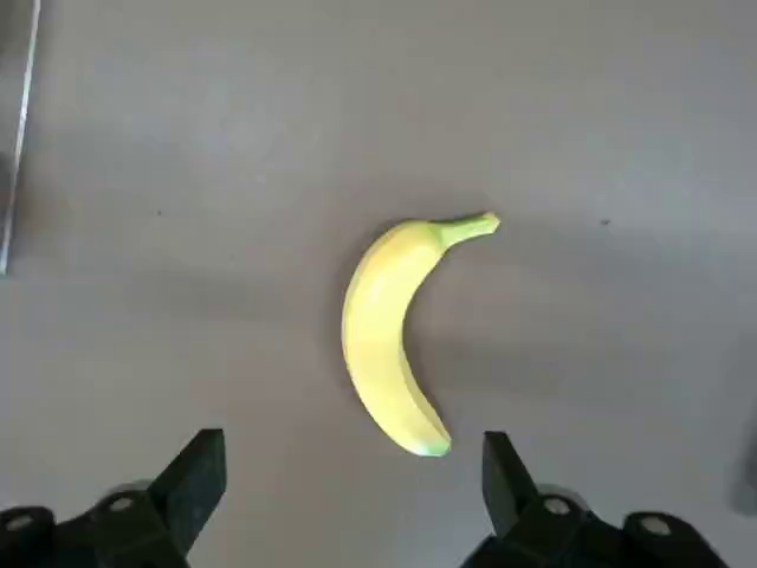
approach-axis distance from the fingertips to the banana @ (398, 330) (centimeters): 14
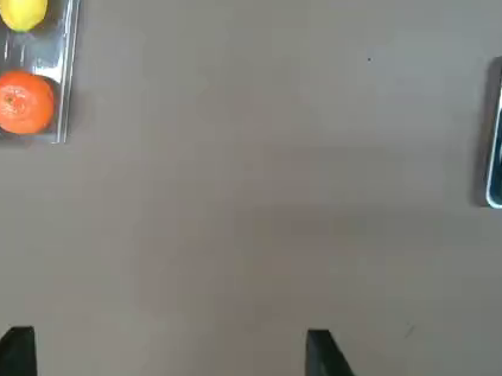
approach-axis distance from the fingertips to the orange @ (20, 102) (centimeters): 38
